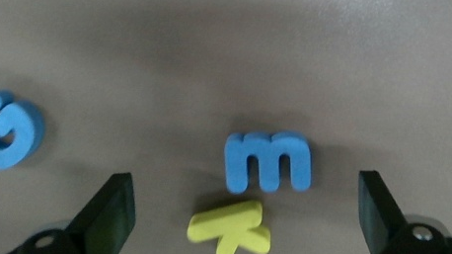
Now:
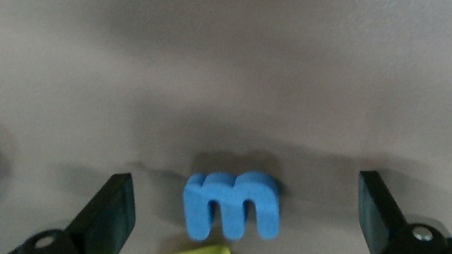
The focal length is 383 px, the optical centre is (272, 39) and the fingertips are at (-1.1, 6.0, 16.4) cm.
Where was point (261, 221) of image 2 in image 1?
[294, 174]
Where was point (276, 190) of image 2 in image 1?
[309, 146]
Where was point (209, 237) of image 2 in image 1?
[247, 190]
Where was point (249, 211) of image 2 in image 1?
[284, 165]
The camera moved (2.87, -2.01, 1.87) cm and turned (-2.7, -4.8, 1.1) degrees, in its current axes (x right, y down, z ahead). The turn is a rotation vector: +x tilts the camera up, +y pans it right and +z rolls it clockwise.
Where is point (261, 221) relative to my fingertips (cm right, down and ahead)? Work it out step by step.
In image 1: (294, 174)
Lens distortion: small
Without the rotation = (294, 174) rotated by (2.7, 4.8, -1.1) degrees = (328, 154)
Disparity in x = 328 - 261 = 67 px
Pixels from centre = 328 - 272 = 56 px
Depth = (focal length × move right - pixels from centre × move ahead) / disparity = (383 × 2.87 - 56 × 1.87) / 67 = (1099.21 - 104.72) / 67 = 994.49 / 67 = 14.8 cm
Right of the camera = (x - centre x) × depth / focal length = (261 - 272) × 14.8 / 383 = -0.4 cm
Down from the camera = (y - centre y) × depth / focal length = (221 - 39) × 14.8 / 383 = 7.0 cm
Offset = (right, down, depth) - fingertips = (-0.4, 7.0, 14.8) - (-1.1, 6.0, 16.4) = (0.7, 1.0, -1.6) cm
Would closing now pinch that exact spot? maybe
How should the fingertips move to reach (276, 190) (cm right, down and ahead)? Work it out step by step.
In image 1: (309, 146)
Lens distortion: small
Without the rotation = (309, 146) rotated by (2.7, 4.8, -1.1) degrees = (343, 127)
Disparity in x = 343 - 276 = 67 px
Pixels from centre = 343 - 272 = 71 px
Depth = (focal length × move right - pixels from centre × move ahead) / disparity = (383 × 2.87 - 71 × 1.87) / 67 = (1099.21 - 132.77) / 67 = 966.44 / 67 = 14.4 cm
Right of the camera = (x - centre x) × depth / focal length = (276 - 272) × 14.4 / 383 = 0.2 cm
Down from the camera = (y - centre y) × depth / focal length = (190 - 39) × 14.4 / 383 = 5.7 cm
Offset = (right, down, depth) - fingertips = (0.2, 5.7, 14.4) - (-1.1, 6.0, 16.4) = (1.3, -0.3, -2.0) cm
Would closing now pinch that exact spot? yes
